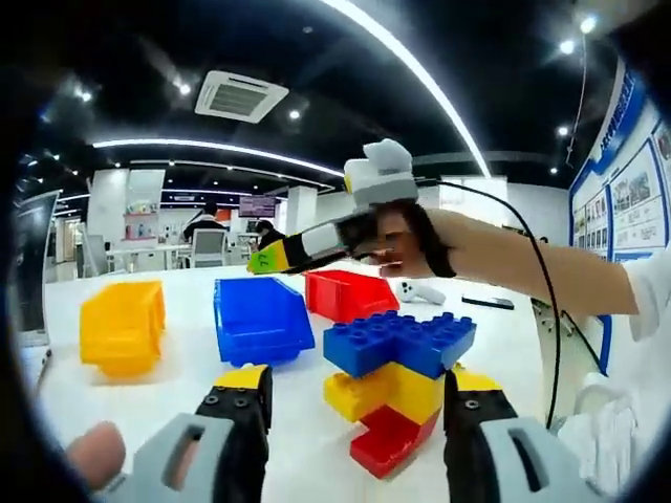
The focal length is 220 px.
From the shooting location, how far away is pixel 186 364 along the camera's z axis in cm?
19.6

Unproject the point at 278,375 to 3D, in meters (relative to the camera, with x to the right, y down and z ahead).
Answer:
(-0.080, 0.119, 0.219)

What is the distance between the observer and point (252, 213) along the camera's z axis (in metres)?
3.114

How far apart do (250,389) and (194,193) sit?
266.38 inches

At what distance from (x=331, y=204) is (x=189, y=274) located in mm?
5535

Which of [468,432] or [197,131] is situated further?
[197,131]

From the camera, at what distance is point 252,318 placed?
342mm

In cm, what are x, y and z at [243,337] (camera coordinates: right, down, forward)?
(-11.3, 7.3, 21.0)

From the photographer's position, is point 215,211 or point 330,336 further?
point 215,211

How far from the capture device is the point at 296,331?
24.4cm

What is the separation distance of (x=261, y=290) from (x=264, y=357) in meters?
0.162

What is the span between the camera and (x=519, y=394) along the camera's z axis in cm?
16.8

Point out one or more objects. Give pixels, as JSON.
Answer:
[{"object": "table", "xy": [157, 398]}]

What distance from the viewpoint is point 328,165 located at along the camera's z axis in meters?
4.539

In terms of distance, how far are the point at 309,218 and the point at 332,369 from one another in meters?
5.883

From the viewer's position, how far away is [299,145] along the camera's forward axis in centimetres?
352.8

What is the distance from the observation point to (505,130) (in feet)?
6.778

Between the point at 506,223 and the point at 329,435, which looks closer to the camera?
the point at 329,435
